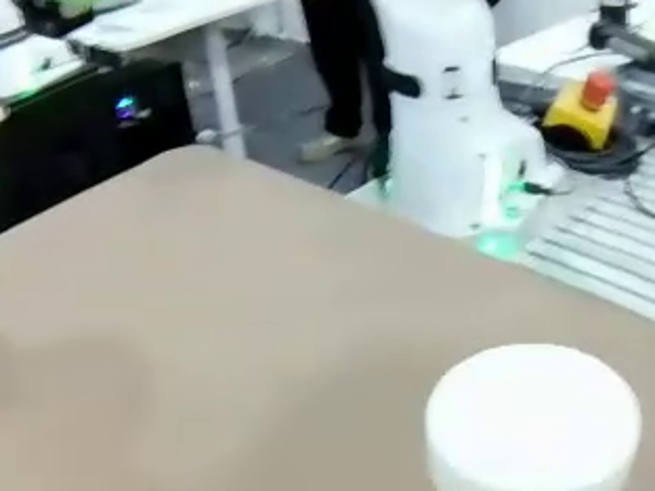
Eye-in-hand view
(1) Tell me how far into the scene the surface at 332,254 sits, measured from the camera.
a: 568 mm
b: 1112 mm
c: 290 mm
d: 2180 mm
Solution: a: 568 mm
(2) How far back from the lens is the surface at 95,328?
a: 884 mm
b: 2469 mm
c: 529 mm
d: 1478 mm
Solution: c: 529 mm
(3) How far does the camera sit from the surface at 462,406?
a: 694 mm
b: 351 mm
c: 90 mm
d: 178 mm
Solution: d: 178 mm
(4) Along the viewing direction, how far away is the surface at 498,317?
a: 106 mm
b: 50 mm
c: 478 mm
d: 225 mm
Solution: c: 478 mm
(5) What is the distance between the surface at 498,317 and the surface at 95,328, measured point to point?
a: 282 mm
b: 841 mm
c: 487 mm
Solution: a: 282 mm
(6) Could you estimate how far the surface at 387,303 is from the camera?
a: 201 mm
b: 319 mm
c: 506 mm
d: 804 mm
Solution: c: 506 mm
